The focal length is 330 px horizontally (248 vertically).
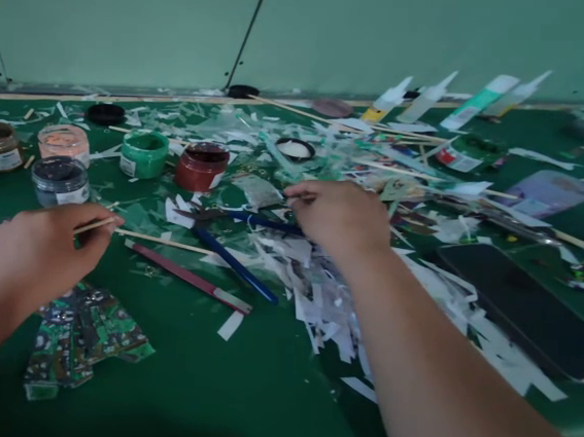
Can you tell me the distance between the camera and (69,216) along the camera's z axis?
0.647 feet

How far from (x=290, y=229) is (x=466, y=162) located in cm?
32.6

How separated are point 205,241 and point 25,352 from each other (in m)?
0.198

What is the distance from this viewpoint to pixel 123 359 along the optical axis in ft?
0.665

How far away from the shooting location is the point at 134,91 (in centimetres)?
53.7

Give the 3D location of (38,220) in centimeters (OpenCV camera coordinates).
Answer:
(-15.8, 0.1, 17.8)

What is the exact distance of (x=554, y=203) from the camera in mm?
541

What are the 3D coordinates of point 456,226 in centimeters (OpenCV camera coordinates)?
(16.9, 1.3, 49.7)

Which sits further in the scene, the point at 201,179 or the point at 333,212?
the point at 201,179

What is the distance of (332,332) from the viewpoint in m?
0.311

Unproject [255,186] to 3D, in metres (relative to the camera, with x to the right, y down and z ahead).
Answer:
(-0.039, -0.050, 0.411)

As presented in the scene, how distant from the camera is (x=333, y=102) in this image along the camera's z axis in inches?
26.59

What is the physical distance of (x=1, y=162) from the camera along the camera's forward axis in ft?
0.883

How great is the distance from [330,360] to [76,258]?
221 millimetres

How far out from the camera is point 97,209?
0.226 metres

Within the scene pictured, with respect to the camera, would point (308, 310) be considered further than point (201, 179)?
No

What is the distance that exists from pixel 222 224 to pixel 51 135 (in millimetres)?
236

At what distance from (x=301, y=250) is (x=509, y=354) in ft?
0.619

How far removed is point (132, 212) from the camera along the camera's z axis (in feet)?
1.028

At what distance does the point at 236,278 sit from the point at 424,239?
9.17 inches
